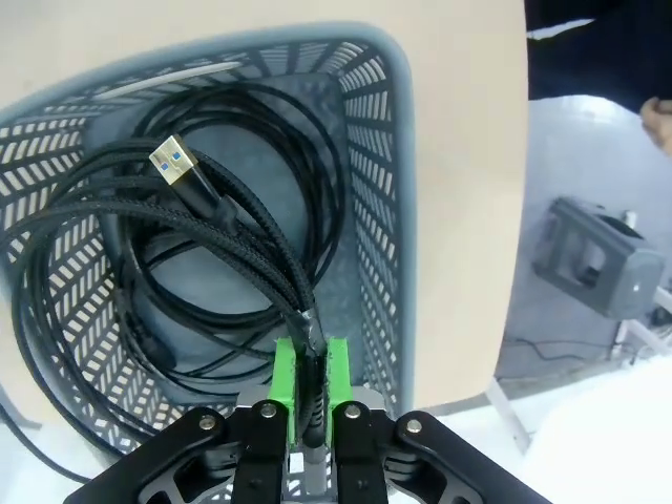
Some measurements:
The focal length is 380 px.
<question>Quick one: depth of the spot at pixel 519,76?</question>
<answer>0.257 meters.</answer>
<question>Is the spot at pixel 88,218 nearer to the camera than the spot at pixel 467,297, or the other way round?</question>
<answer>The spot at pixel 88,218.</answer>
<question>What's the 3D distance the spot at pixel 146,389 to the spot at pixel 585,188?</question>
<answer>1.511 meters.</answer>
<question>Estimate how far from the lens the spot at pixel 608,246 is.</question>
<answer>1.012 meters.</answer>
